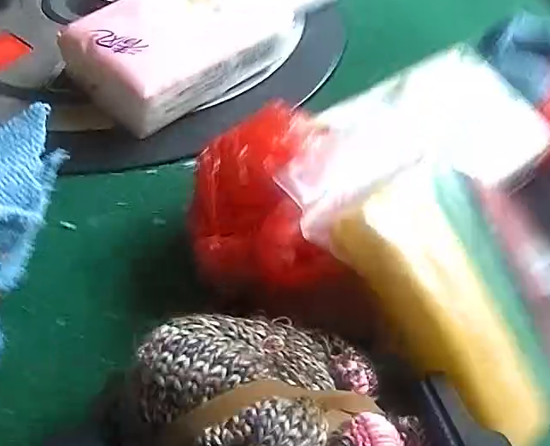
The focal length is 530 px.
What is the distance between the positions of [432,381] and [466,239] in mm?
39

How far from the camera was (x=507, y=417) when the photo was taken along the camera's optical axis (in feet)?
0.374

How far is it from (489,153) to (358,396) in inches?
3.90

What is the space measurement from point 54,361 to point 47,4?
18.0 cm

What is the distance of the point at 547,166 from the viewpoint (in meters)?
0.171

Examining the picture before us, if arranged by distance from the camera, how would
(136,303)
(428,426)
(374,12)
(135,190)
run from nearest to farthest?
1. (428,426)
2. (136,303)
3. (135,190)
4. (374,12)

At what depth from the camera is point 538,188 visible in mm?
178

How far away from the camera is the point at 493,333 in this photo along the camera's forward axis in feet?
0.390

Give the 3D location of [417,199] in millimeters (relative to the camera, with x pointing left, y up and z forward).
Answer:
(-34, 6, 124)

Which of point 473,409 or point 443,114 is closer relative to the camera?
point 473,409

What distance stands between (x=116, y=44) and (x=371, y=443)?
153 millimetres

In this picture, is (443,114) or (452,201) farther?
(443,114)

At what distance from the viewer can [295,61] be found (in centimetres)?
21.9

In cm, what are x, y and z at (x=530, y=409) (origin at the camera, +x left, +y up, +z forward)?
(-6.6, -4.8, 11.8)

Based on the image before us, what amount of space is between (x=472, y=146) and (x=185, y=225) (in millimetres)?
94

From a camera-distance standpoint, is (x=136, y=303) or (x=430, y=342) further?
(x=136, y=303)

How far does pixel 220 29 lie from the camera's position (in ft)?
0.612

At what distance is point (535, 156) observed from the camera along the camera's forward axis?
161 mm

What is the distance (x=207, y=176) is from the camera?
0.467 feet

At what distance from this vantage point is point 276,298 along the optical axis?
0.131 meters

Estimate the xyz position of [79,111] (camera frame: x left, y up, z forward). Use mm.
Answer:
(73, 42, 185)

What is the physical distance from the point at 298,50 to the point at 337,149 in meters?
0.096

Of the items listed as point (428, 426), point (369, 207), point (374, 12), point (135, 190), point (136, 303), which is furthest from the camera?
point (374, 12)
